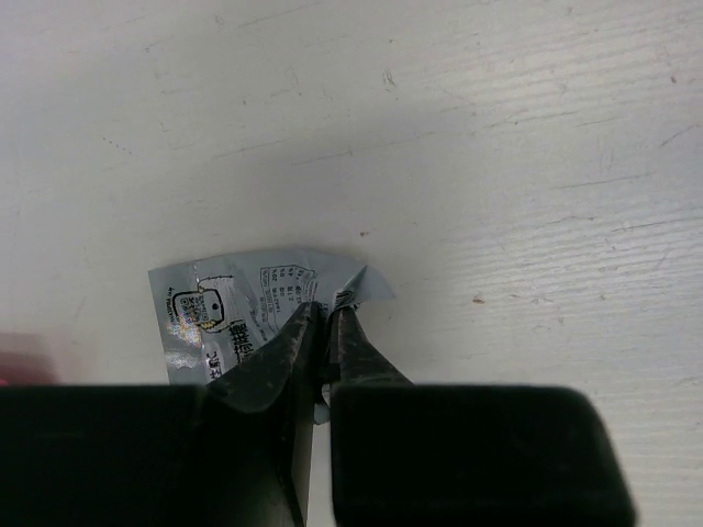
Compute the depth of the silver-backed wrapper at (225, 309) in camera coordinates. [centimetres] Answer in a sentence. In camera coordinates, the silver-backed wrapper at (225, 309) has a depth of 17.1 cm.
Which of these is closer to the viewer: the surface at (179, 160) or the surface at (579, 120)? Answer in a sentence. When the surface at (179, 160) and the surface at (579, 120) are compared by distance to the camera, the closer is the surface at (579, 120).
Check whether the distance from the camera to the surface at (341, 193) is below 9 cm. Answer yes or no. No.
Is it the surface at (254, 277) or the surface at (625, 179) that's farther from the camera? Answer in a sentence. Comparing the surface at (254, 277) with the surface at (625, 179), the object at greater depth is the surface at (254, 277).
